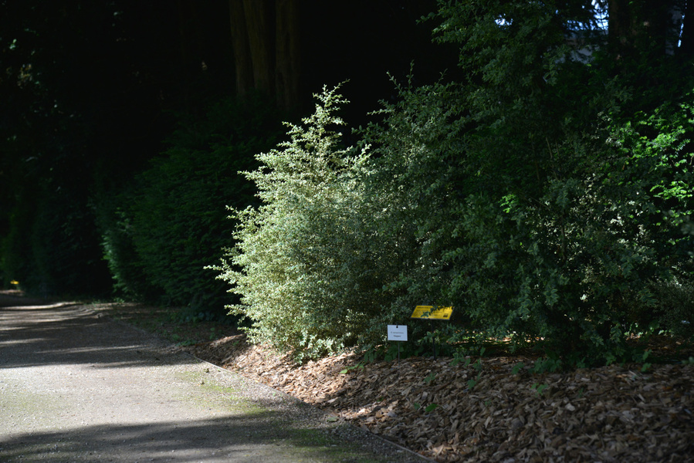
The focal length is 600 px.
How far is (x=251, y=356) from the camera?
352 inches

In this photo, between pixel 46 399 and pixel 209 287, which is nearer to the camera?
pixel 46 399

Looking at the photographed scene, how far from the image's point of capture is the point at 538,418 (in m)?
4.55

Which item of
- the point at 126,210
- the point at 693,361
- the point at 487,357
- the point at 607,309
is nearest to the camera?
the point at 693,361

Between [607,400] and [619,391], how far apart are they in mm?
146

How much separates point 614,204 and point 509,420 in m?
1.98

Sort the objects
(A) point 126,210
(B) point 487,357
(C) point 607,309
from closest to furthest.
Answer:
(C) point 607,309
(B) point 487,357
(A) point 126,210

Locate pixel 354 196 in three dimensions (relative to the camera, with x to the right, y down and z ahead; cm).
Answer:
(10, -44, 748)

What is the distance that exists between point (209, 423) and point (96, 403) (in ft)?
5.46

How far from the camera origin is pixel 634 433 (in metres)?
4.03

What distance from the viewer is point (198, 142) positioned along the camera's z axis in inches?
491

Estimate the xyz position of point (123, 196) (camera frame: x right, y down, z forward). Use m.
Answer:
(-6.66, -1.04, 17.94)

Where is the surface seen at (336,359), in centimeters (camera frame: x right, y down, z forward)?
(-13, 159, 749)

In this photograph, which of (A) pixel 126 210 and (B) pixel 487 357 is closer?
(B) pixel 487 357

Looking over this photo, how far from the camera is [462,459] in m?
4.48

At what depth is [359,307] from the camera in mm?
7301

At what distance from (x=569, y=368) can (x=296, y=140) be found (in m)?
4.95

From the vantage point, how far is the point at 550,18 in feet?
17.9

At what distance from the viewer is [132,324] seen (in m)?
14.1

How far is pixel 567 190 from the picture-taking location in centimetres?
520

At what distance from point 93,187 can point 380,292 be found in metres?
16.5

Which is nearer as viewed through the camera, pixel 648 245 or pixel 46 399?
pixel 648 245

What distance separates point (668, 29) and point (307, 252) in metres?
6.42
